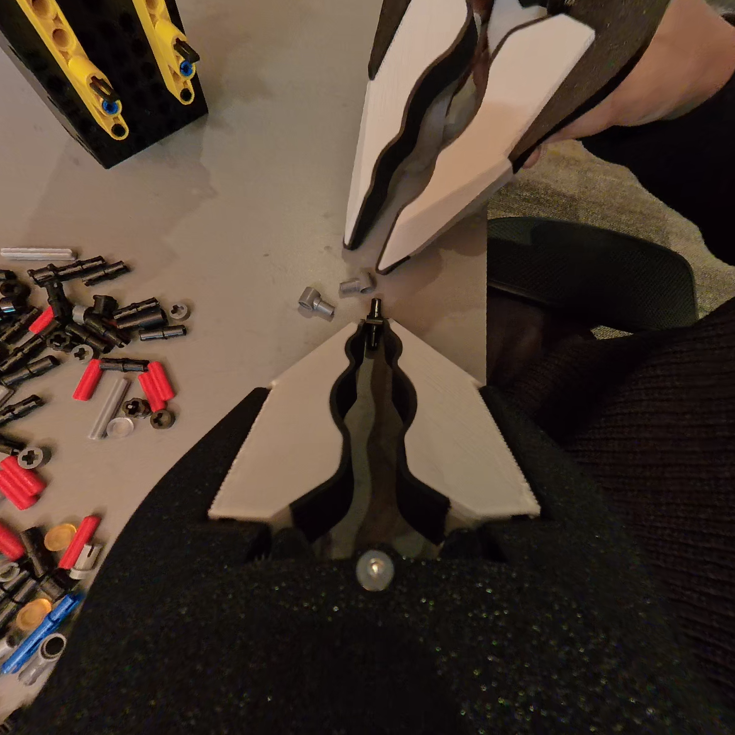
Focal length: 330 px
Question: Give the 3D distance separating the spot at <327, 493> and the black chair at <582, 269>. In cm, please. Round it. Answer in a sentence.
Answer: The straight-line distance between the spot at <327, 493> and the black chair at <582, 269> is 32 cm.

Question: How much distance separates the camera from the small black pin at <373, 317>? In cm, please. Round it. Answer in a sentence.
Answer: The small black pin at <373, 317> is at a depth of 15 cm.

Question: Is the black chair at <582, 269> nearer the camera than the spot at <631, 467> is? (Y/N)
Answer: N

